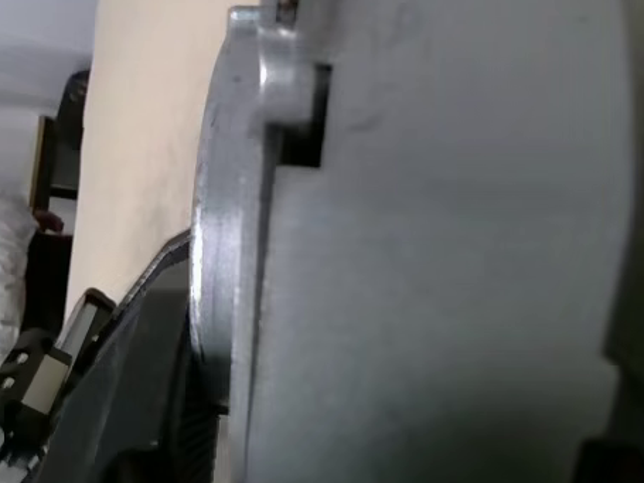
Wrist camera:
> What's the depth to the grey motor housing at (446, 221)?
The grey motor housing at (446, 221) sits about 5.6 cm away.
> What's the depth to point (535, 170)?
Point (535, 170) sits about 5.7 cm away.
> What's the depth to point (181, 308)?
Point (181, 308) sits about 7.6 cm away.
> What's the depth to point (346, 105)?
Point (346, 105) sits about 5.7 cm away.
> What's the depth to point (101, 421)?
Point (101, 421) sits about 6.3 cm away.
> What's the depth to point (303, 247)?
Point (303, 247) sits about 5.6 cm away.
